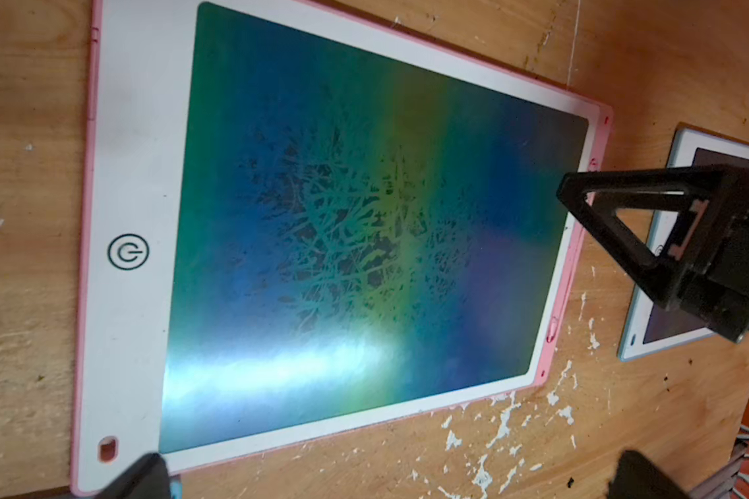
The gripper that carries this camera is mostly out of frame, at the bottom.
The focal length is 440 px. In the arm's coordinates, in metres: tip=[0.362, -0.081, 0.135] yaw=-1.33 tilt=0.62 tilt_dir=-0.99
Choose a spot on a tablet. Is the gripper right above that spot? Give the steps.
Tablet: at (328, 240)
Spot straight below the gripper: (240, 291)
Error right in the image ≈ 0.041 m
Error up in the image ≈ 0.014 m
Image right, in the arm's axes = (cos(yaw), sin(yaw)) = (cos(-1.33), sin(-1.33)) = (0.238, -0.971)
Image up, in the arm's axes = (-sin(yaw), cos(yaw)) = (0.971, 0.238)
Move = error right * image right + error up * image up = 0.041 * (0.238, -0.971) + 0.014 * (0.971, 0.238) = (0.023, -0.036) m
New position = tip + move = (0.362, -0.081) + (0.023, -0.036) = (0.385, -0.117) m
Distance to move = sqrt(0.023^2 + (-0.036)^2) = 0.043 m
Lined up (within 0.02 m)? 0.043 >= 0.02, so no
